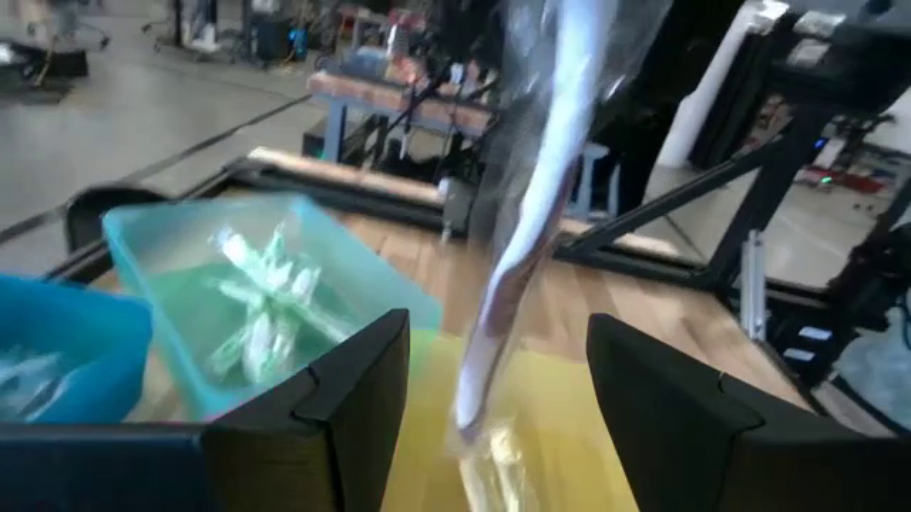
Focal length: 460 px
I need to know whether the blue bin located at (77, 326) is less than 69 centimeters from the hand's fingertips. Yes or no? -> Yes.
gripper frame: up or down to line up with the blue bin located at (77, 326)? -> Down.
